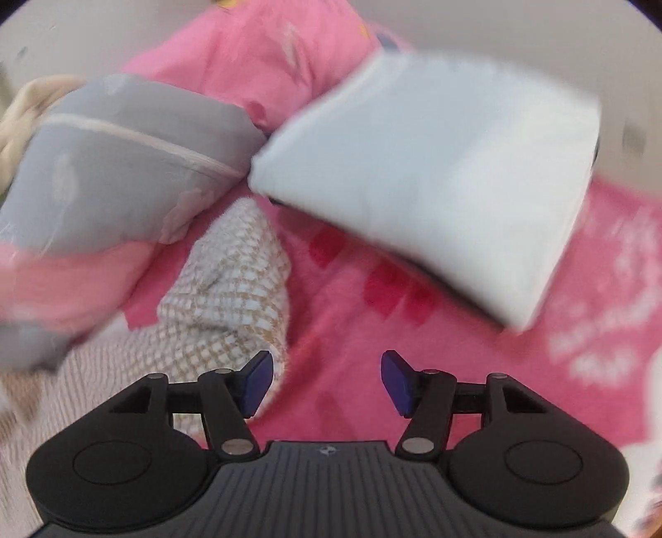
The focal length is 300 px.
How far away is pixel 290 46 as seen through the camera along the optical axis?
31.4 cm

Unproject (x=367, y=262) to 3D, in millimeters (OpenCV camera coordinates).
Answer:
(28, -16, 223)

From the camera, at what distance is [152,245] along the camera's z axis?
0.340 meters

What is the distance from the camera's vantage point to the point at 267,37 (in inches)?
11.74

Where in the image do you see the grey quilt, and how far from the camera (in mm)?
(123, 165), 264 mm

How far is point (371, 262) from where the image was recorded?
0.222 meters

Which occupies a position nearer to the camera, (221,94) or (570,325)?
(570,325)

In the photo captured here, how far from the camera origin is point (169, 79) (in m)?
0.259

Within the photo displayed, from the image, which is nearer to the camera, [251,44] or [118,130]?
[118,130]

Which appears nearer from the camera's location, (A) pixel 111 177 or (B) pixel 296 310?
(B) pixel 296 310

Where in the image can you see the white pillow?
(435,173)

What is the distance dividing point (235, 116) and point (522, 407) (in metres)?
0.382

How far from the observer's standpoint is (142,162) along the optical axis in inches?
10.87

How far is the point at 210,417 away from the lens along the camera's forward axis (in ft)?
0.223

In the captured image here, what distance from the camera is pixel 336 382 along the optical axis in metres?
0.172

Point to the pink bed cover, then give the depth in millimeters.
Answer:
(363,364), 174 millimeters

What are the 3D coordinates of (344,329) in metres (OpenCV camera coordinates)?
(0.010, 0.029, 0.194)

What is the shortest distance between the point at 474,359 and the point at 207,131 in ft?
1.140

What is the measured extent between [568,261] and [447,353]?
0.106 metres

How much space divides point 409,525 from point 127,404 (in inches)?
2.96
